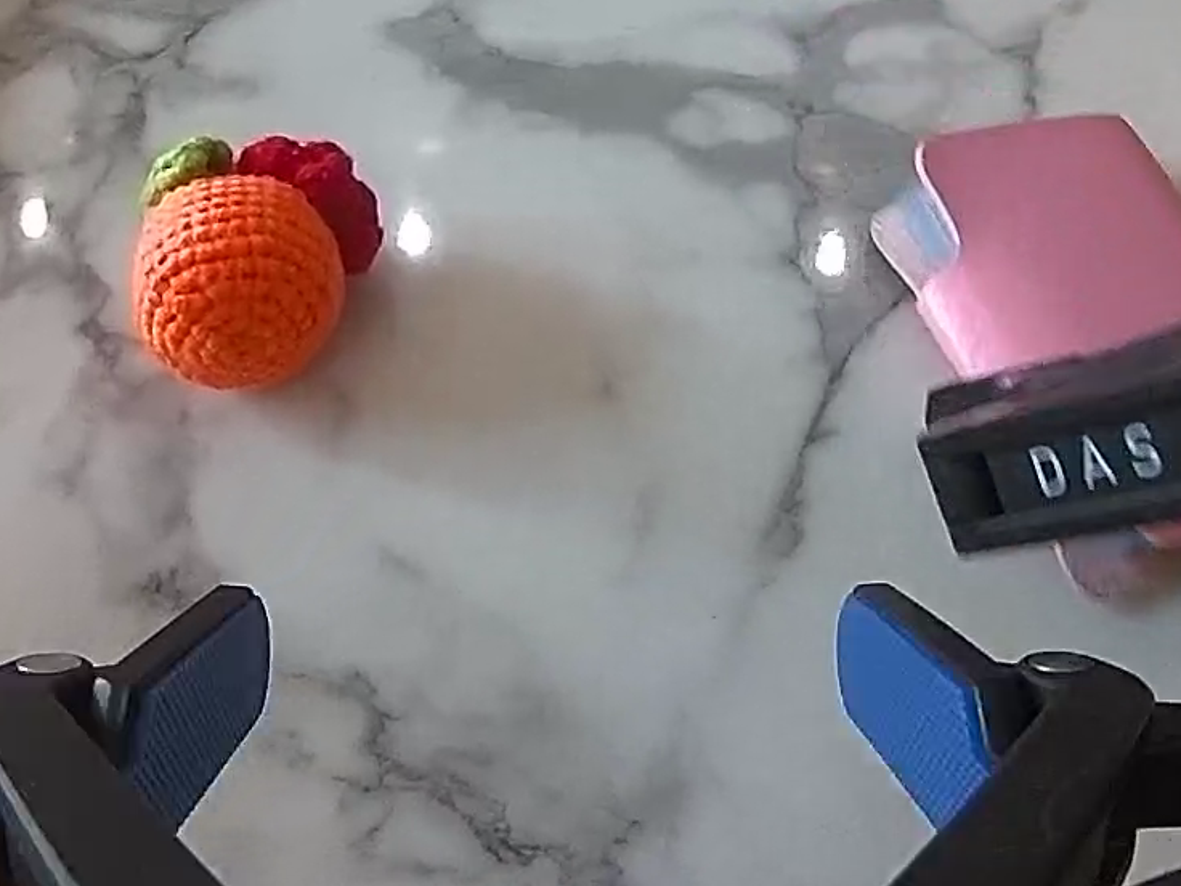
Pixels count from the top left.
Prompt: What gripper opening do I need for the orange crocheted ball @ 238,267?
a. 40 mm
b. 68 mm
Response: a. 40 mm

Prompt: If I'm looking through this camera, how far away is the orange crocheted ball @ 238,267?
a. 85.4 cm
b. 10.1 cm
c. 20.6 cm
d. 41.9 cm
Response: c. 20.6 cm

